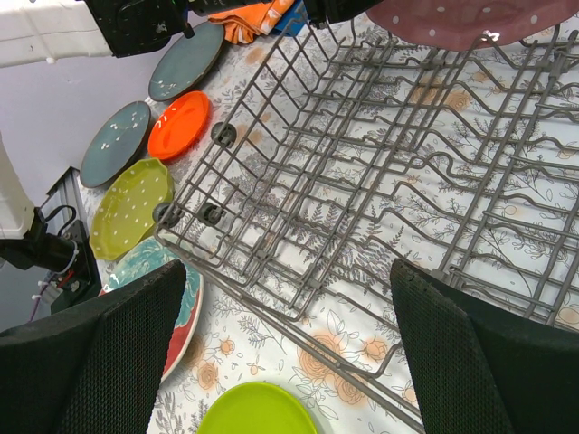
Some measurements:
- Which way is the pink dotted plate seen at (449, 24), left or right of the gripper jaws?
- right
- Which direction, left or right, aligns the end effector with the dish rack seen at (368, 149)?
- right
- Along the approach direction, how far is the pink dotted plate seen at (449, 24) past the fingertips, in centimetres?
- roughly 29.6 centimetres
